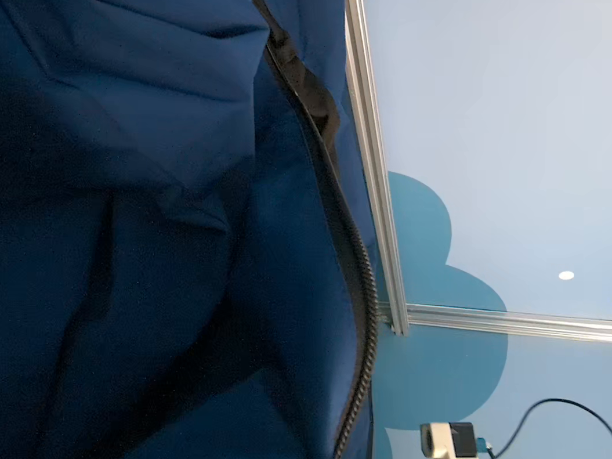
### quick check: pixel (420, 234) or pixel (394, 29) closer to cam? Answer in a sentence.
The nearer to the camera, of pixel (420, 234) and pixel (394, 29), is pixel (394, 29).

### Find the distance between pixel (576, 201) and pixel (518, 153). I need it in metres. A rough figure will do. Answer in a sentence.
The distance of pixel (576, 201) from pixel (518, 153) is about 0.13 meters.

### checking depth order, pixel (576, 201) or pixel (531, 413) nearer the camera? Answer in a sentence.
Of pixel (531, 413) and pixel (576, 201), the one nearer the lens is pixel (576, 201).

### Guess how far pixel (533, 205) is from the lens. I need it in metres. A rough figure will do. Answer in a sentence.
From the viewpoint of this photo, pixel (533, 205) is 0.63 meters away.

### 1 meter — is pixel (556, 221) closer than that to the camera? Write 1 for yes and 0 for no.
1

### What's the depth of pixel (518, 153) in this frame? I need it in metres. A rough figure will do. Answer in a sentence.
The z-distance from the camera to pixel (518, 153) is 0.57 meters.

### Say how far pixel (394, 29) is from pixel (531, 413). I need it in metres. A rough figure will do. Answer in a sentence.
From pixel (394, 29) to pixel (531, 413) it is 0.71 meters.

